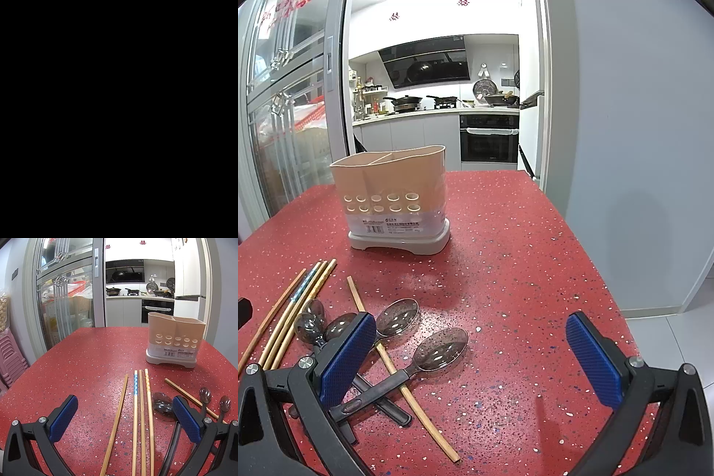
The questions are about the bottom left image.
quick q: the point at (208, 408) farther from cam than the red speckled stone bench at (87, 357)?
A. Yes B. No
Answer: B
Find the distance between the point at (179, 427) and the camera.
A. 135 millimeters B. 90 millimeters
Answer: A
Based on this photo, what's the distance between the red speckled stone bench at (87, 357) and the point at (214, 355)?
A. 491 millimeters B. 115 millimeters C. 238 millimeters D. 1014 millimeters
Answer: A
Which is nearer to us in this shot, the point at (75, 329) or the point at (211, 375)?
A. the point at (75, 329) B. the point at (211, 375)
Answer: B
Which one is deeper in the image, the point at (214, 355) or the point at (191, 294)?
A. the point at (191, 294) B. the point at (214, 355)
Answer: A
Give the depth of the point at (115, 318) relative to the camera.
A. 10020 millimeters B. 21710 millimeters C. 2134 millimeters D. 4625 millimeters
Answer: C
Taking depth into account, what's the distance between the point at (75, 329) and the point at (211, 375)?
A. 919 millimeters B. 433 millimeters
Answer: A
